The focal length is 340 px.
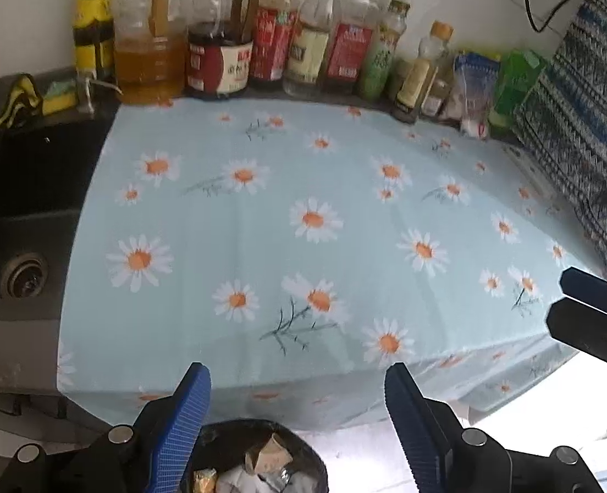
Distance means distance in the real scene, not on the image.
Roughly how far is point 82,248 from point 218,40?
1.086 feet

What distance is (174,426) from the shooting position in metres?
0.077

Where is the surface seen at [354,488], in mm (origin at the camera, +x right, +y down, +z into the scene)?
(174, 798, 908)

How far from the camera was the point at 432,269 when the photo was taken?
1.198ft

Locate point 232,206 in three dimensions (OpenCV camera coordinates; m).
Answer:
(-0.075, -0.043, 0.358)

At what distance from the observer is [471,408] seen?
0.827 m

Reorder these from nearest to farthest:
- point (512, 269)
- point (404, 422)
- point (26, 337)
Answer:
point (404, 422), point (26, 337), point (512, 269)

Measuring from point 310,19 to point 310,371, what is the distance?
479 millimetres

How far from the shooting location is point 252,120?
0.468 m

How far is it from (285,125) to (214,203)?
0.622 ft

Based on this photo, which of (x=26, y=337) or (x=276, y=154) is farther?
(x=276, y=154)

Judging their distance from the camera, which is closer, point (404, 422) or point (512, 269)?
point (404, 422)

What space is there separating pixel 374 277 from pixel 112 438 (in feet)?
0.982

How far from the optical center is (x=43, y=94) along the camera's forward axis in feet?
1.334

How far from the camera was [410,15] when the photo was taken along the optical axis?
1.639ft

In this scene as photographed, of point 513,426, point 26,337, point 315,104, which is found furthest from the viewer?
point 513,426

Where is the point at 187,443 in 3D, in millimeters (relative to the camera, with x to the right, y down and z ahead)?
(-35, 58, 85)

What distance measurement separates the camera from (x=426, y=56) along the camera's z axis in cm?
47.2

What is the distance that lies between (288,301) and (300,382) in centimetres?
7.4

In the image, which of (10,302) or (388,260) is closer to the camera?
(10,302)

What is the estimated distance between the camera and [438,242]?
0.394 metres

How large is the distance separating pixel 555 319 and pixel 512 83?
706 mm

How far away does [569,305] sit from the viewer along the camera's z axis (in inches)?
4.31
